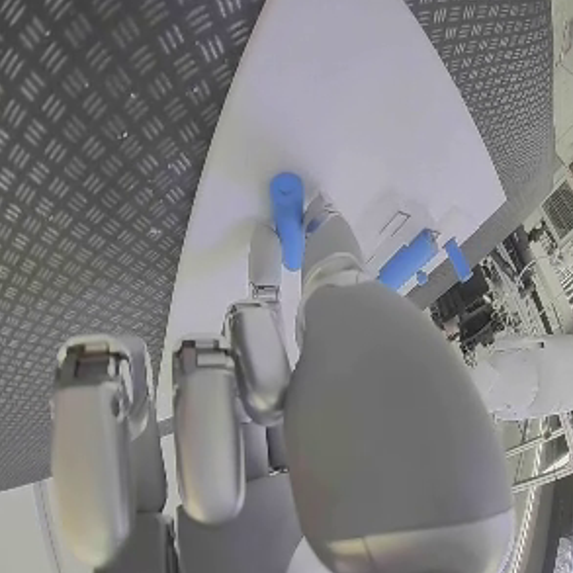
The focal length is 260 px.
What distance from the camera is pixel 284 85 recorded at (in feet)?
0.278

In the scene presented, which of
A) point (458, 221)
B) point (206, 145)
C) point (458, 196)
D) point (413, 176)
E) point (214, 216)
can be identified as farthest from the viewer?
point (458, 221)

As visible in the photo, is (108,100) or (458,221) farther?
(458,221)

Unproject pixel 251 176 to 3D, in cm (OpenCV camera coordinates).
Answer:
(-1.5, -3.8, 11.0)

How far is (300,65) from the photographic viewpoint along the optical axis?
81mm

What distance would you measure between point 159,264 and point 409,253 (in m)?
0.172

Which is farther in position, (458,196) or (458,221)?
(458,221)

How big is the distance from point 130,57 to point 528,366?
1.684ft

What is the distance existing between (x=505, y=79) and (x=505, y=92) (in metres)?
0.014

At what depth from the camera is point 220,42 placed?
67 millimetres

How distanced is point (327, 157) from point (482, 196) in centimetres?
23.3

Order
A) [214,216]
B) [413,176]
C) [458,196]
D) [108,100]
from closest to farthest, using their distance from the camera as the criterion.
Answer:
[108,100], [214,216], [413,176], [458,196]

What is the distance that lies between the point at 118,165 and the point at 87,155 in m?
0.012

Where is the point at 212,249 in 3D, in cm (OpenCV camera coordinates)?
(-3.8, -1.5, 13.2)

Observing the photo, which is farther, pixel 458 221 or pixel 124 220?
pixel 458 221

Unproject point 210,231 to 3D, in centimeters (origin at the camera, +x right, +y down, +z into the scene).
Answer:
(-3.7, -2.1, 12.3)

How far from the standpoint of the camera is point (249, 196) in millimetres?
118

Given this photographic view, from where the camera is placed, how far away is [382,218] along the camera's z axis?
0.542ft

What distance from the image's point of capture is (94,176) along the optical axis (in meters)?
0.078

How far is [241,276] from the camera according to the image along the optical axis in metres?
0.160

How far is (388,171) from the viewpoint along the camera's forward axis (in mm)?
143

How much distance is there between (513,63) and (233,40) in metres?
0.167

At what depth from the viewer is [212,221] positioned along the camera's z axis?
0.392 ft
